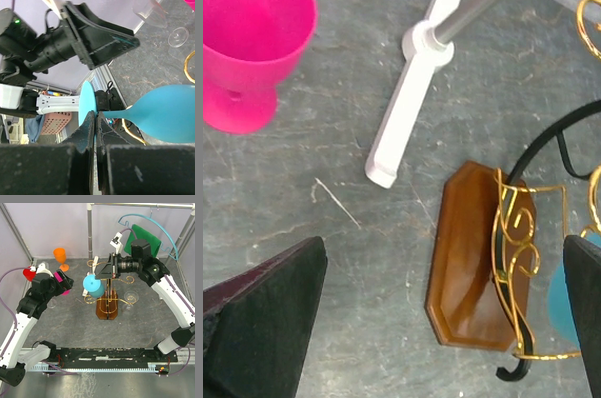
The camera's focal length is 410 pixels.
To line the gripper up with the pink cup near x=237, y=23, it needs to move 159 millimeters to the left.
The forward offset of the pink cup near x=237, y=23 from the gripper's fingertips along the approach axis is 221 millimeters.
